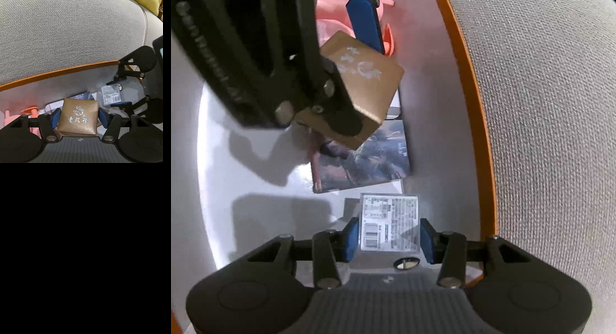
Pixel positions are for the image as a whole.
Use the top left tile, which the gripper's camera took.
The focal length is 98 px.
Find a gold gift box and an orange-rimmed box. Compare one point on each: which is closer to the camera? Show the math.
Gold gift box: pixel (78, 117), depth ≈ 12.8 cm
Orange-rimmed box: pixel (49, 75), depth ≈ 16.2 cm
Compare the depths: 12.8 < 16.2
Closer to the camera: gold gift box
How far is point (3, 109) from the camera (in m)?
0.147
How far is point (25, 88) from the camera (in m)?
0.158
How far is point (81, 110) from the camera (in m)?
0.134
